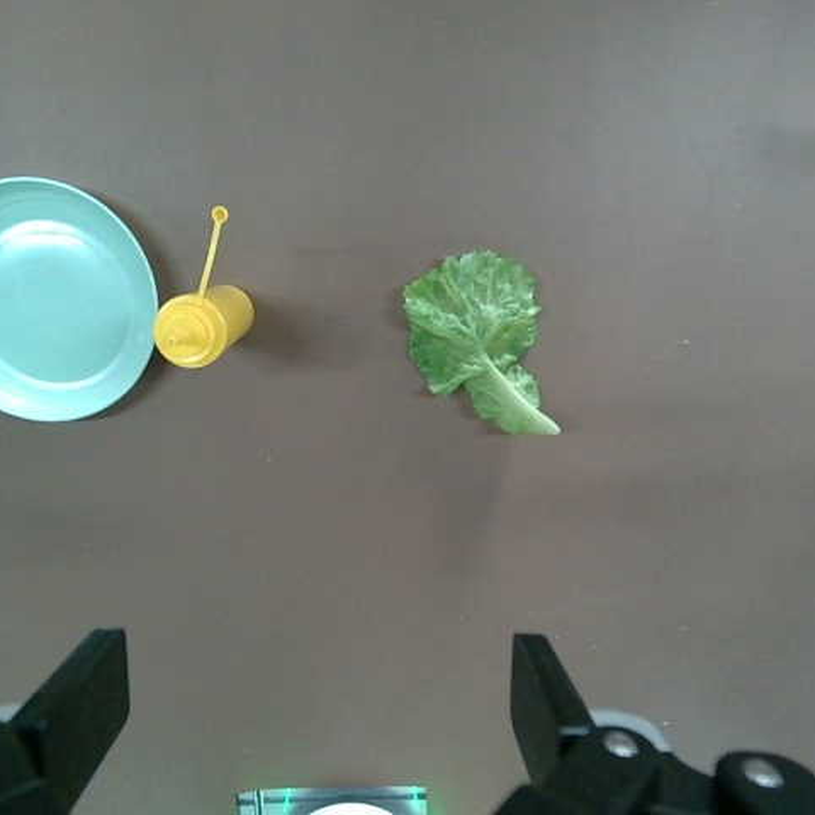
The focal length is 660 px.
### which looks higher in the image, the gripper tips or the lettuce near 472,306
the lettuce near 472,306

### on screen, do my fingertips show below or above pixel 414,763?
above

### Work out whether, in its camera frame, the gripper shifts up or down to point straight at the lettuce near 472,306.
up

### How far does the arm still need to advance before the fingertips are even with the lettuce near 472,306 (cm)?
39.8 cm

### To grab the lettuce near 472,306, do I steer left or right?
right

